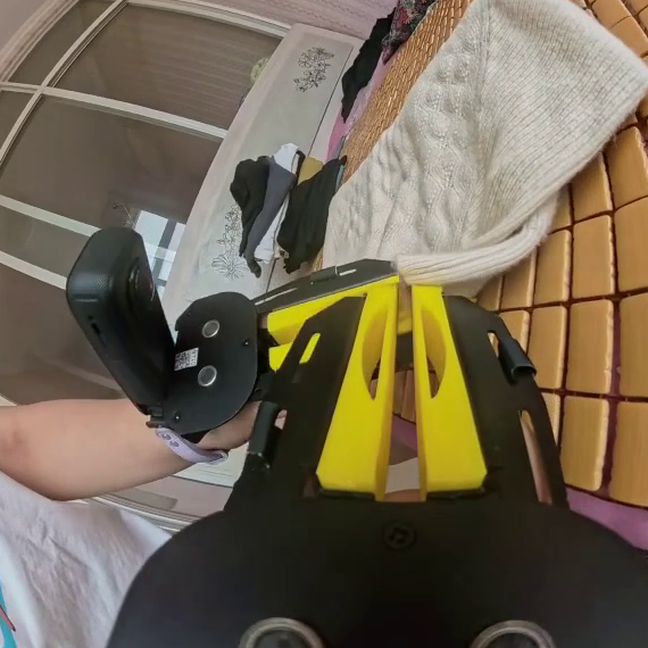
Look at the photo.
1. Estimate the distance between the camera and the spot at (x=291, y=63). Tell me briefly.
Roughly 142.6 cm.
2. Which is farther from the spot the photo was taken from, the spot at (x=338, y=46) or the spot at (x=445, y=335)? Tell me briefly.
Probably the spot at (x=338, y=46).
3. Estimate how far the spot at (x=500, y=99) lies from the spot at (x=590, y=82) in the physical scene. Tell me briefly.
Just about 5.6 cm.
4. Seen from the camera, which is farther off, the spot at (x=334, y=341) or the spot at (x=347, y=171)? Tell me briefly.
It's the spot at (x=347, y=171).
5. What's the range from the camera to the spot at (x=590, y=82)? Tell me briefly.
Its depth is about 7.9 cm.
